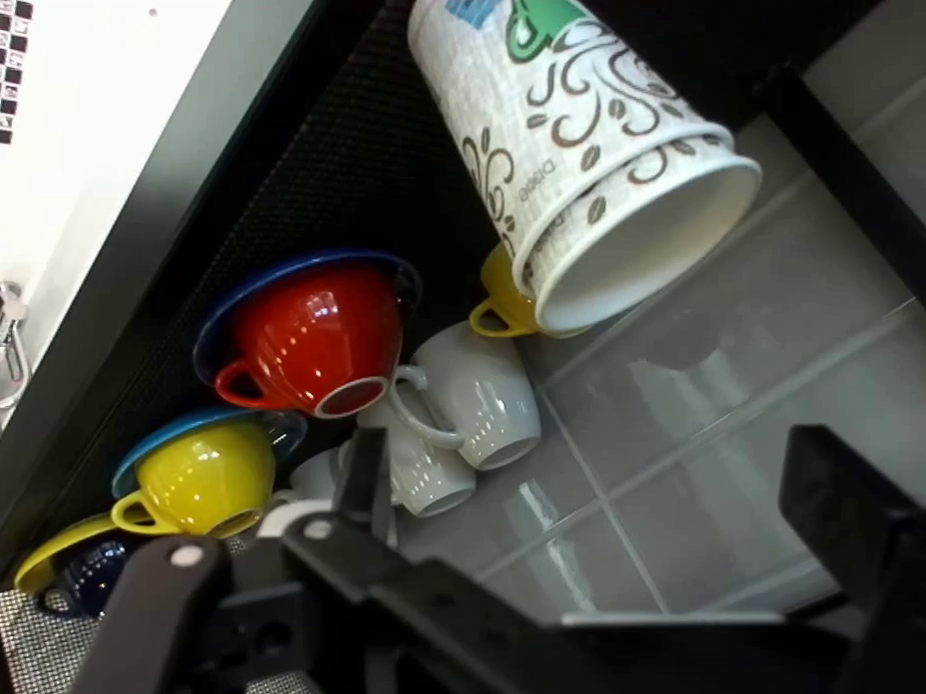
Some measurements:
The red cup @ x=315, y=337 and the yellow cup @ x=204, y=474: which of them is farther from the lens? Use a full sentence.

As for the red cup @ x=315, y=337 and the yellow cup @ x=204, y=474, the farther away is the yellow cup.

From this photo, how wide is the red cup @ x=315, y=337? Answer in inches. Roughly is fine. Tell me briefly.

Width-wise, the red cup @ x=315, y=337 comes in at 4 inches.

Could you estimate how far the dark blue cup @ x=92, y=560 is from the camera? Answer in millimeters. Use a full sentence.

From where the picture was taken, the dark blue cup @ x=92, y=560 is about 558 millimeters away.

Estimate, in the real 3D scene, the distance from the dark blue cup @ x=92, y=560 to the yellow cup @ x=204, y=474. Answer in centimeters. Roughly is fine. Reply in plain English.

Straight-line distance, the dark blue cup @ x=92, y=560 to the yellow cup @ x=204, y=474: 16 centimeters.

